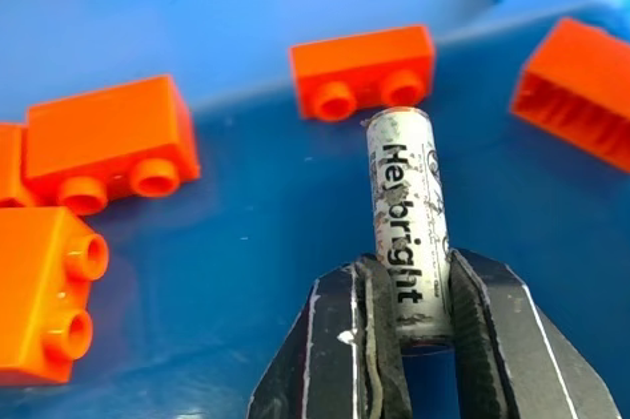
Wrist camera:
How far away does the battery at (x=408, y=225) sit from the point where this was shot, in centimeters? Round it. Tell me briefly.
The camera sees the battery at (x=408, y=225) at a depth of 10 centimeters.
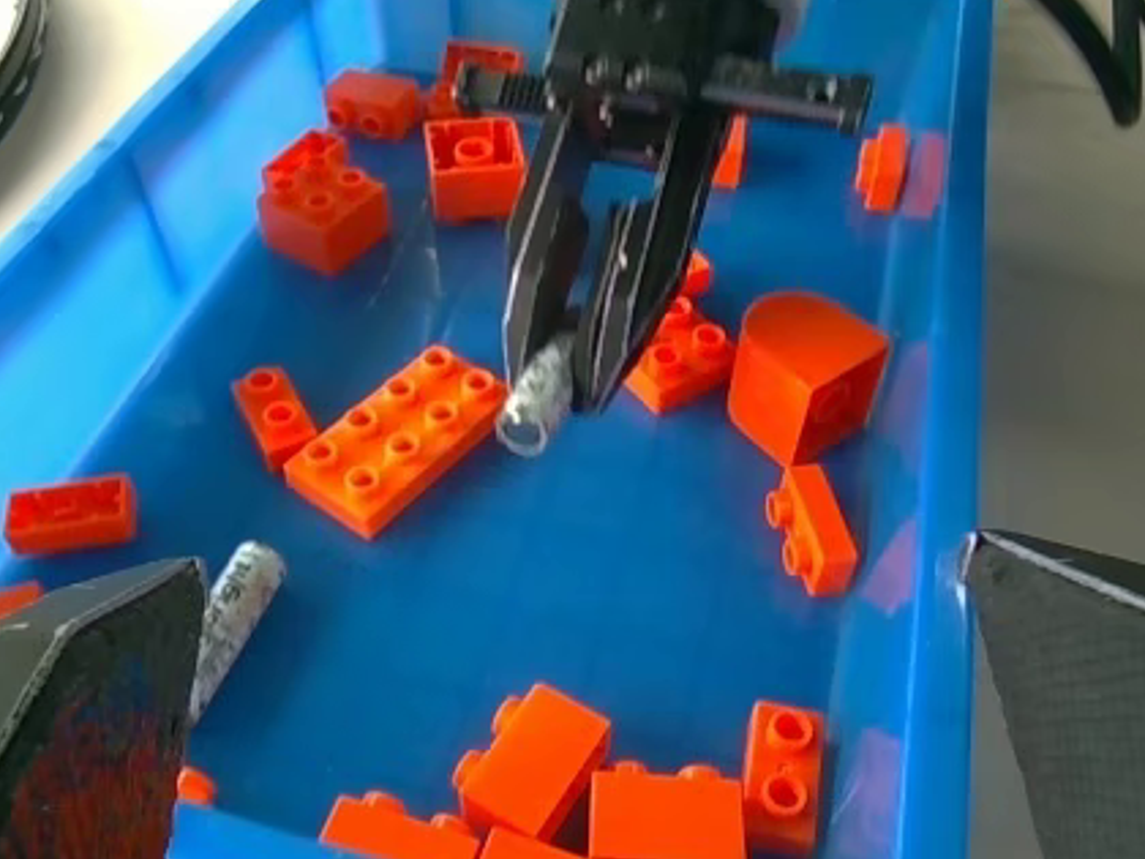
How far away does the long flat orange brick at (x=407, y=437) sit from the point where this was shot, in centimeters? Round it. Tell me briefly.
The camera sees the long flat orange brick at (x=407, y=437) at a depth of 27 centimeters.
